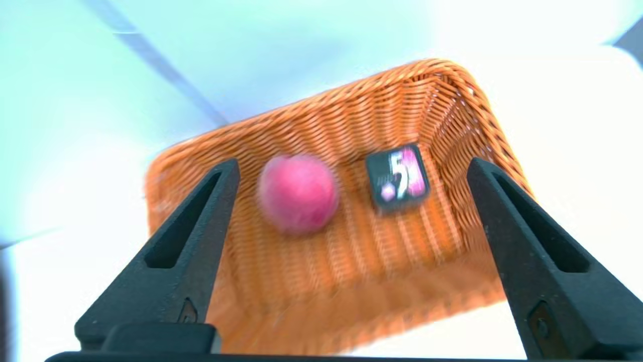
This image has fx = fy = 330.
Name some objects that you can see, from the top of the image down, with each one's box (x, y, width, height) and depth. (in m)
brown wicker basket: [146, 59, 384, 296], 0.310 m
black square box: [366, 144, 64, 70], 0.246 m
pink ball: [258, 155, 81, 79], 0.274 m

